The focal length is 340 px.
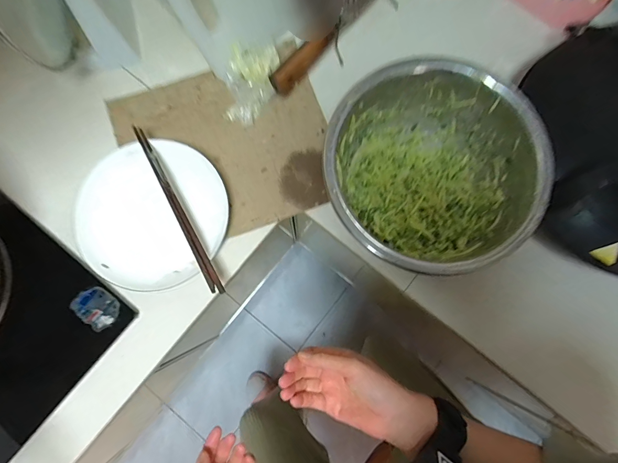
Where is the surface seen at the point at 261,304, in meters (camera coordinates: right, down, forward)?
(-0.166, 0.254, 1.187)

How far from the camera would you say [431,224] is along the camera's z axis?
0.444 m

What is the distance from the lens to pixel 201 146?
0.496 metres

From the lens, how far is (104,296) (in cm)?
44.9

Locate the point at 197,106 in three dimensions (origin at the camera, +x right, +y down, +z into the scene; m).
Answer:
(-0.165, -0.186, 0.503)

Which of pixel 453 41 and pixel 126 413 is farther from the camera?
pixel 126 413

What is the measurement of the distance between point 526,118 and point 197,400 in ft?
3.968

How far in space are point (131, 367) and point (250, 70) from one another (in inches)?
16.82

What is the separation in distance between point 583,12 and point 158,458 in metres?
1.536

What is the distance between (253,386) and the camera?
1175mm

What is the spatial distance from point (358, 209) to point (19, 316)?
2.657ft

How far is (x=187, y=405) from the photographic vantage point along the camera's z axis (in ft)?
3.756

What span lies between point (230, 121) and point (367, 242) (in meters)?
0.272

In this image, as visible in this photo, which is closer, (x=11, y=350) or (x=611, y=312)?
(x=611, y=312)

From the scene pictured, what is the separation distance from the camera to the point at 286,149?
0.496m

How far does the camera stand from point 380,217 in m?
0.448

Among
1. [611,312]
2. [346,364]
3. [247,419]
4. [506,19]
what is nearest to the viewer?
[346,364]

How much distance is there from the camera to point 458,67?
40.6 cm

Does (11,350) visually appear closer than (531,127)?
No

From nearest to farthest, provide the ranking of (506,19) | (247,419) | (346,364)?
(346,364), (506,19), (247,419)

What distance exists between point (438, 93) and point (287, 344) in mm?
956

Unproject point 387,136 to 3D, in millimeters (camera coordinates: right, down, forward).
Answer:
(117, -142, 508)

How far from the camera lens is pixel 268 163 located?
489 mm
